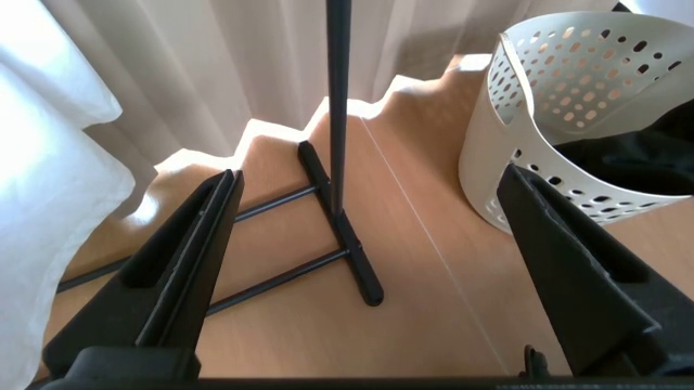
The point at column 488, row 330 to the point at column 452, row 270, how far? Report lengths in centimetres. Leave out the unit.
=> 13.6
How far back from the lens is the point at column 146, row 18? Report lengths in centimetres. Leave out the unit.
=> 47.3
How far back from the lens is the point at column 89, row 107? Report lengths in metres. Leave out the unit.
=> 0.462
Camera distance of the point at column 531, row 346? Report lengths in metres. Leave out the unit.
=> 0.700
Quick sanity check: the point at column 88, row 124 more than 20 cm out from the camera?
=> yes
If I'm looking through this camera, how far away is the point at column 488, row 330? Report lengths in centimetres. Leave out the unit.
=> 71.2
